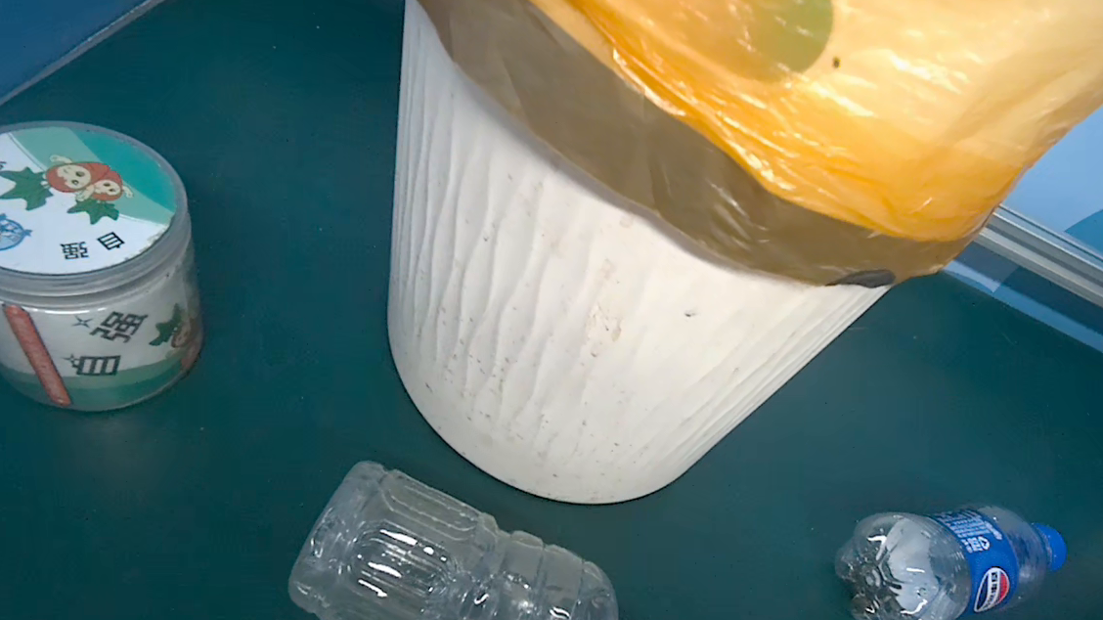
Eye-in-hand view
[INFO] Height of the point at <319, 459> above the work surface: 0.0 cm
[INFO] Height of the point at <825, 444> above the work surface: 0.0 cm
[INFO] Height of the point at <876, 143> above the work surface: 24.1 cm
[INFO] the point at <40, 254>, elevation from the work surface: 8.4 cm
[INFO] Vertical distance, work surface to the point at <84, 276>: 8.2 cm
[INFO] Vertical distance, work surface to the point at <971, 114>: 25.5 cm
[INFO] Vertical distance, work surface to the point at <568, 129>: 20.7 cm
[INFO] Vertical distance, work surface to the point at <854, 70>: 25.3 cm
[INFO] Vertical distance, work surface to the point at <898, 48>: 26.0 cm
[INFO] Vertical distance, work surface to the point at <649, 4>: 24.4 cm
